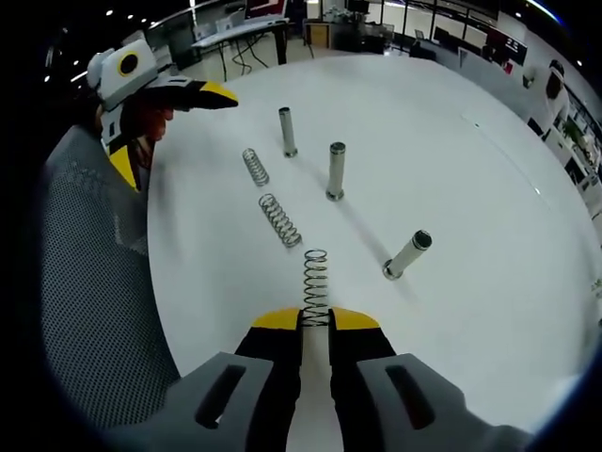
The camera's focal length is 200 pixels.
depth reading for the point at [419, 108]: 295 mm
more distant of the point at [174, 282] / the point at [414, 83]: The point at [414, 83]
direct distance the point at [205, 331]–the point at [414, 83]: 649 mm
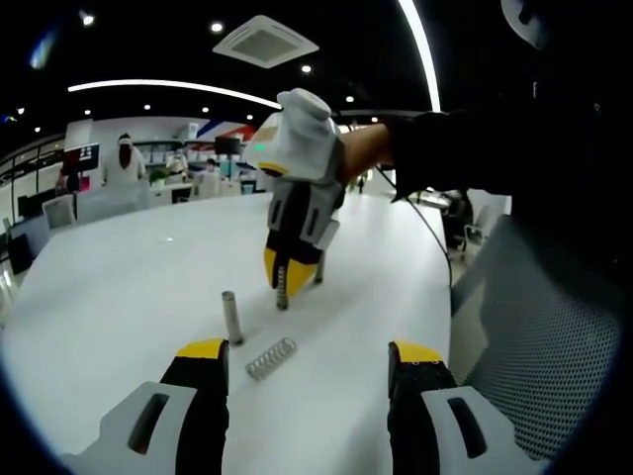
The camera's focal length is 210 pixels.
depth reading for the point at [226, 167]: 3572 mm
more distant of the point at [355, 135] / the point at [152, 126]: The point at [152, 126]
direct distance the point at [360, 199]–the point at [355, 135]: 1356 mm
